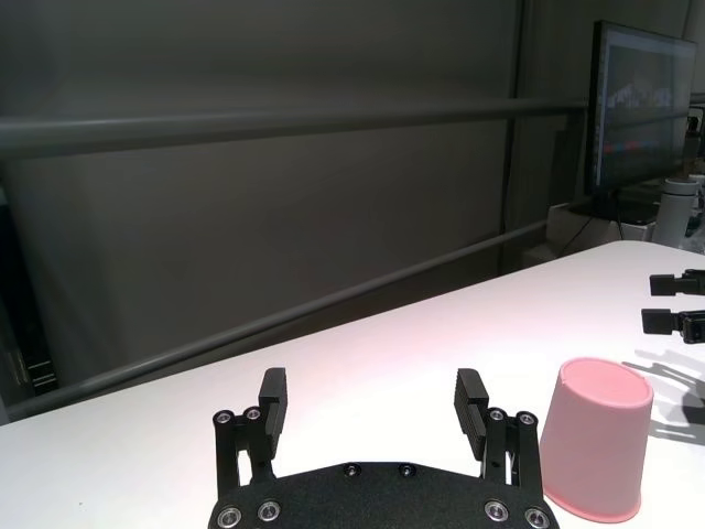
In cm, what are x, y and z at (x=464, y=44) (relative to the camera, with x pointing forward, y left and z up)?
(117.4, -31.6, 60.0)

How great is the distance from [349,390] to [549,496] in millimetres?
179

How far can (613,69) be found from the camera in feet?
3.115

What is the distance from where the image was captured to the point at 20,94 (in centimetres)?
63.4

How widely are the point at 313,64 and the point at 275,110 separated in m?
0.305

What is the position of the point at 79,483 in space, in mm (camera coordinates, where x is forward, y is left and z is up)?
(306, 192, -157)

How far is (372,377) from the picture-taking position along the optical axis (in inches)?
16.41

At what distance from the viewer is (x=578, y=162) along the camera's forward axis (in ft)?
4.364

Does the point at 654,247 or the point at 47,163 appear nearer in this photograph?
the point at 47,163

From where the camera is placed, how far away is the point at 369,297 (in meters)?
1.148

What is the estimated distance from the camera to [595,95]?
92.4 cm

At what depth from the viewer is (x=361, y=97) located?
1.015 meters

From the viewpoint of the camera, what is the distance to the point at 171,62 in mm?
739

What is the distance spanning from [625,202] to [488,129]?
460 millimetres

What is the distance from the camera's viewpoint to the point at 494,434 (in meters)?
0.136

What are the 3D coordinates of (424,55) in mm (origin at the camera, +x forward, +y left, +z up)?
(1098, -194, 532)

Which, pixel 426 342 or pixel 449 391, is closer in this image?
pixel 449 391

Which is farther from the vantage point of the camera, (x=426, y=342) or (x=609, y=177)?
(x=609, y=177)

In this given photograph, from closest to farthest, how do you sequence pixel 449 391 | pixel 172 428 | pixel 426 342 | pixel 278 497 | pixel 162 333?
pixel 278 497 → pixel 172 428 → pixel 449 391 → pixel 426 342 → pixel 162 333

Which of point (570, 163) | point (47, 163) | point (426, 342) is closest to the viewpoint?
point (426, 342)

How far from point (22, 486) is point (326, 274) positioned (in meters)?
0.801

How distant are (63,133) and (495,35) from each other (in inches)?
46.40

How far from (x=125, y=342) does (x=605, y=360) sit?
2.630ft
